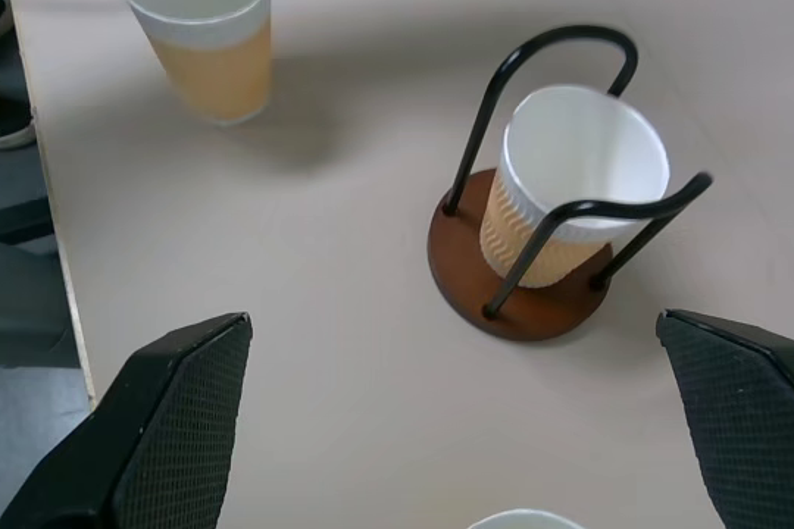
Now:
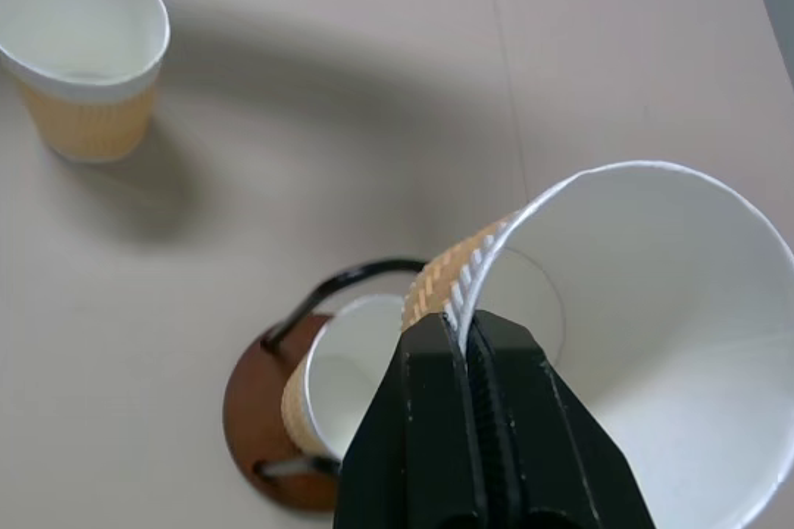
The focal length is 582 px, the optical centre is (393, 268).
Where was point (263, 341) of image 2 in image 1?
[444, 207]
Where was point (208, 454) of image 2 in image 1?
[435, 319]
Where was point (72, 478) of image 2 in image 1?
[333, 369]
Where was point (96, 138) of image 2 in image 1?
[236, 88]
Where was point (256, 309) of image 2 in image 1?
[423, 188]
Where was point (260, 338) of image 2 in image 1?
[440, 206]
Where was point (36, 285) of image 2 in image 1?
[237, 229]
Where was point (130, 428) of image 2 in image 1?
[361, 316]
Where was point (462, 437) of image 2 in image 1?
on the gripper
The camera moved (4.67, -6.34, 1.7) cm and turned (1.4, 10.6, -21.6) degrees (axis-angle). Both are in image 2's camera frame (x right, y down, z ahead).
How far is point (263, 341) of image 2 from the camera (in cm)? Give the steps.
Match in image 1: (444, 207)
Lens distortion: small
Corrected for the turn = (444, 207) rotated by (-1.4, -10.6, 21.6) degrees = (355, 224)
Parallax in y = 224 - 341 = -117 px
Pixels from centre = 224 - 268 = -44 px
Depth = (focal length · move down - pixels from centre · move ahead) / parallax = (582 · (-6.34) - (-44) · 1.7) / (-117) = (-3689.88 - (-74.8)) / (-117) = -3615.08 / (-117) = 30.9 cm
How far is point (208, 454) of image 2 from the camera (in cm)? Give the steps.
Match in image 1: (435, 319)
Lens distortion: small
Corrected for the turn = (435, 319) rotated by (-1.4, -10.6, 21.6) degrees = (305, 325)
Parallax in y = 325 - 454 = -129 px
Pixels from centre = 325 - 268 = 57 px
Depth = (focal length · move down - pixels from centre · move ahead) / parallax = (582 · (-6.34) - 57 · 1.7) / (-129) = (-3689.88 - 96.9) / (-129) = -3786.78 / (-129) = 29.4 cm
